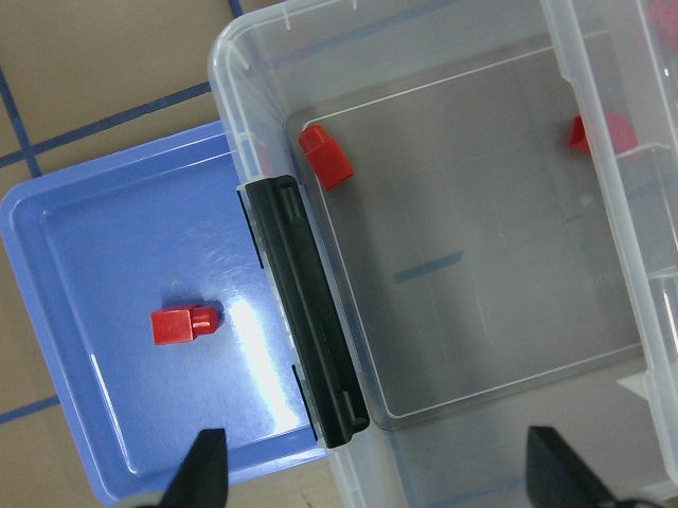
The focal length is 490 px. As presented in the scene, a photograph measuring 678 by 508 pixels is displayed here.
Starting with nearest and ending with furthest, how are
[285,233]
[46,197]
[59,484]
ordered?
1. [285,233]
2. [46,197]
3. [59,484]

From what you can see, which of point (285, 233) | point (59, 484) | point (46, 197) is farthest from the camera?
point (59, 484)

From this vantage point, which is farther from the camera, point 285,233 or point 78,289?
point 78,289

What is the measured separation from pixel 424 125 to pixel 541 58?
0.130m

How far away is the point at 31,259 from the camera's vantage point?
0.461m

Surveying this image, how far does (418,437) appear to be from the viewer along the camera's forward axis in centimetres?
49.5

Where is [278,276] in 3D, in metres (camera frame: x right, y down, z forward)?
(-0.042, 0.015, 0.312)

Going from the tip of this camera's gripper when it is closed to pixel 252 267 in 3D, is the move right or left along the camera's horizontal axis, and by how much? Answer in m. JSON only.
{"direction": "left", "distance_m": 0.101}

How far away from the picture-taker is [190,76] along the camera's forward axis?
1.549ft

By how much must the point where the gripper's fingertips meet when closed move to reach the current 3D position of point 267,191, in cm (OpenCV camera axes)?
(-5.9, -9.8, 14.7)

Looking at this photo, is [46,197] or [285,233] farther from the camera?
[46,197]

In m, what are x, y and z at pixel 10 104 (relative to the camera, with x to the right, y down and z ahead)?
(-0.323, -0.145, 0.473)

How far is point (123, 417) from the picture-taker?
1.604 ft

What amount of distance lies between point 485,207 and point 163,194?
1.032ft

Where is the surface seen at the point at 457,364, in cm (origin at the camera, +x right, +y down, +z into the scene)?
(11.4, 11.1, 49.1)

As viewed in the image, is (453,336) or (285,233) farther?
(453,336)

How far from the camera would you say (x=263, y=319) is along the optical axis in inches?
19.11

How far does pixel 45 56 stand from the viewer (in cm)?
47.0

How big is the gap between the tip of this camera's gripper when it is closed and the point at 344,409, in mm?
165

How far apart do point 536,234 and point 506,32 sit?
0.198m

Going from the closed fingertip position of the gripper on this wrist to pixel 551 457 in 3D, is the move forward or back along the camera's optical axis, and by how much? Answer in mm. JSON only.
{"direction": "back", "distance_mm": 33}

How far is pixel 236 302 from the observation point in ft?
1.588

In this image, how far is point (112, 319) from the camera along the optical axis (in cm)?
48.3

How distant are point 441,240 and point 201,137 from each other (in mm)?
247

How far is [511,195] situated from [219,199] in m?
0.285

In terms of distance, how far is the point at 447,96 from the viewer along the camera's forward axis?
0.474m

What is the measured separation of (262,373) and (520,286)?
0.271 meters
